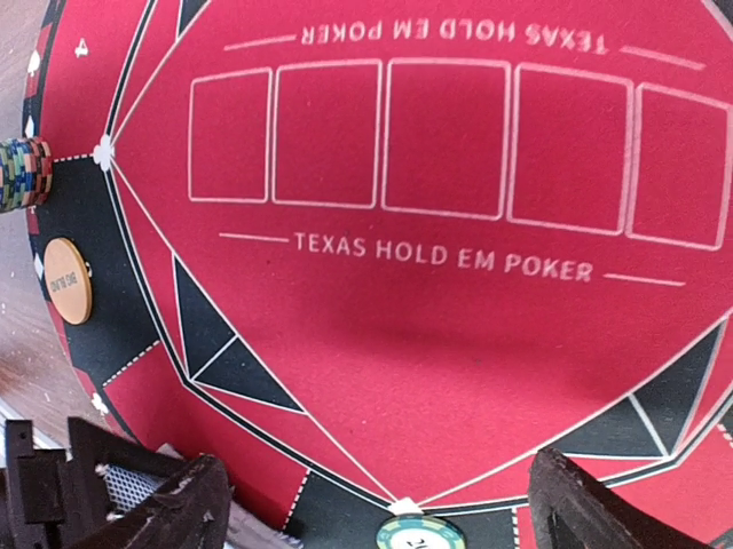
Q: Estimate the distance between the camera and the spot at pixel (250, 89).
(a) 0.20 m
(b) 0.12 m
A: (b) 0.12 m
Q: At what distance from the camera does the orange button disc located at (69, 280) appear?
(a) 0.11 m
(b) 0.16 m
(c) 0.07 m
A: (b) 0.16 m
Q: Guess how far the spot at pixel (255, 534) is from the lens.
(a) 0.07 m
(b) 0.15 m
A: (b) 0.15 m
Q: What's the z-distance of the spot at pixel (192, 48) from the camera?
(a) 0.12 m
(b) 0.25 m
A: (a) 0.12 m
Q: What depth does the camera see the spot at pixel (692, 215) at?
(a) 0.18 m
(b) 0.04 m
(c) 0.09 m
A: (c) 0.09 m
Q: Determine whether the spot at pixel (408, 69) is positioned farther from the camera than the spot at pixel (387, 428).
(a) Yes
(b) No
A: (b) No
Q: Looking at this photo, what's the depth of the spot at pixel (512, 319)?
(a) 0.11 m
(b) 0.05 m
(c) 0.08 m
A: (a) 0.11 m
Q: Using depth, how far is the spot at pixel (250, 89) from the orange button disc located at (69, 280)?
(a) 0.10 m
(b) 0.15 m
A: (b) 0.15 m
